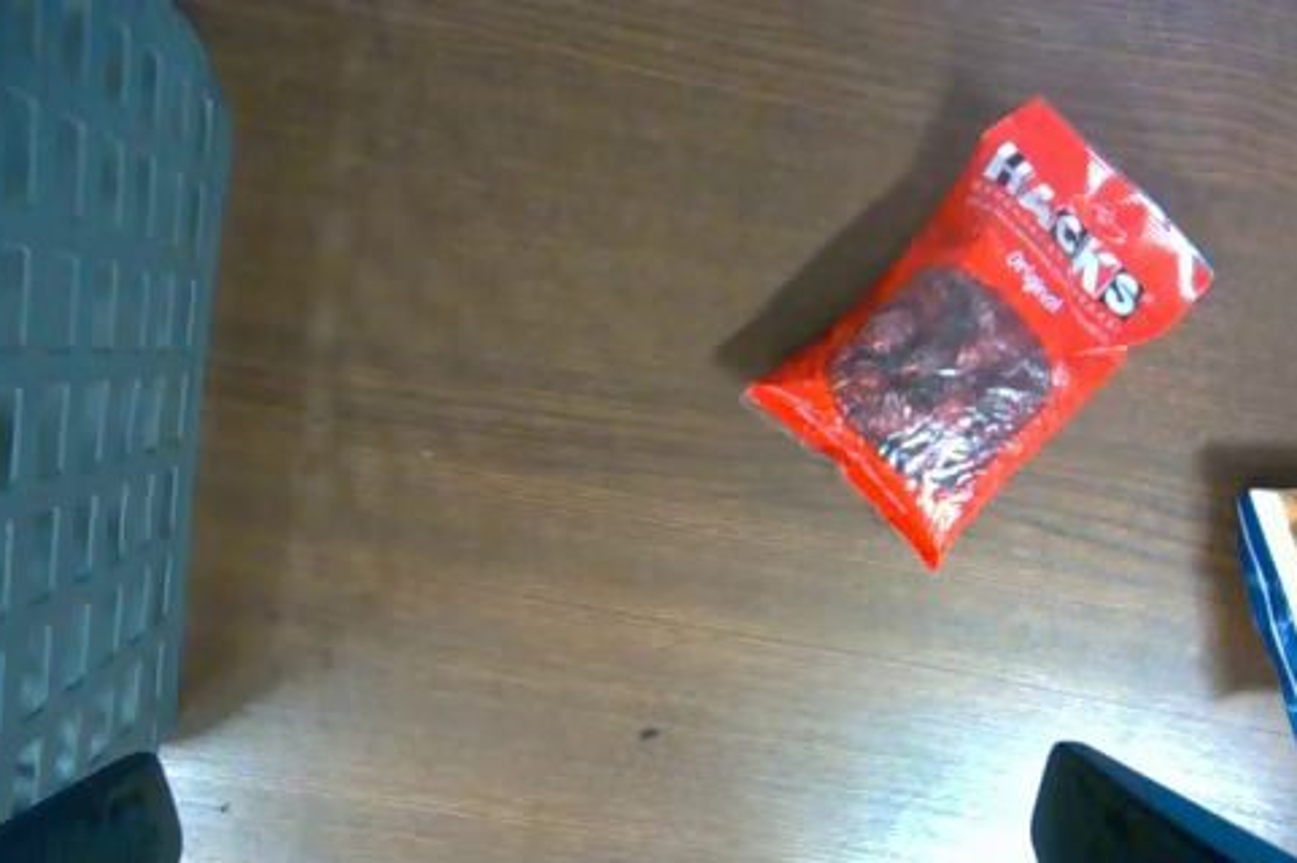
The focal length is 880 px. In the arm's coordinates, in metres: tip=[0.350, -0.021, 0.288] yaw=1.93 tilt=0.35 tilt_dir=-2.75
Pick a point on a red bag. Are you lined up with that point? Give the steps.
Red bag: at (1050, 273)
Spot straight below the gripper: (617, 490)
Offset right in the picture ≈ 0.173 m
Offset up in the picture ≈ 0.092 m
Picture right, in the arm's axes = (cos(yaw), sin(yaw)) = (cos(1.93), sin(1.93)) = (-0.352, 0.936)
Picture up, in the arm's axes = (-sin(yaw), cos(yaw)) = (-0.936, -0.352)
Move = offset right × picture right + offset up × picture up = 0.173 × (-0.352, 0.936) + 0.092 × (-0.936, -0.352) = (-0.147, 0.130) m
Target = tip + move = (0.350, -0.021) + (-0.147, 0.130) = (0.203, 0.109) m
Length of the move = √((-0.147)² + 0.130²) = 0.196 m
Lined up (within 0.02 m)? 0.196 ≥ 0.02, so no
